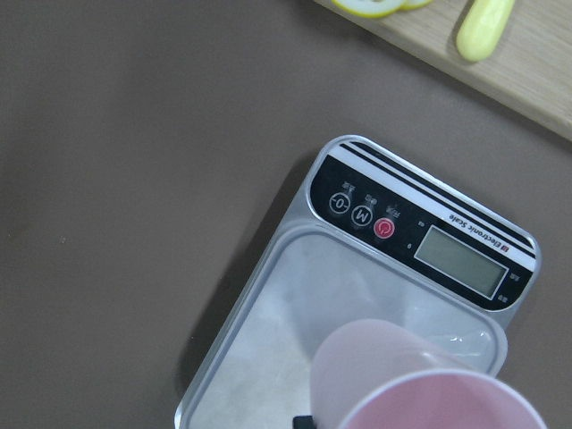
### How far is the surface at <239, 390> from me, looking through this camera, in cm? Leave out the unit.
22.2

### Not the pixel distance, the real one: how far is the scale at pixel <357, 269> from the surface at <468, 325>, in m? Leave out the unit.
0.070

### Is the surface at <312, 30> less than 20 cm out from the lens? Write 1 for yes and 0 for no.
0

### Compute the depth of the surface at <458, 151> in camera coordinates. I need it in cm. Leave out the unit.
25.5

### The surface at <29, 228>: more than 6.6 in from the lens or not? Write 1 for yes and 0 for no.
1

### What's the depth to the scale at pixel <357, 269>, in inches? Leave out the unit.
8.7

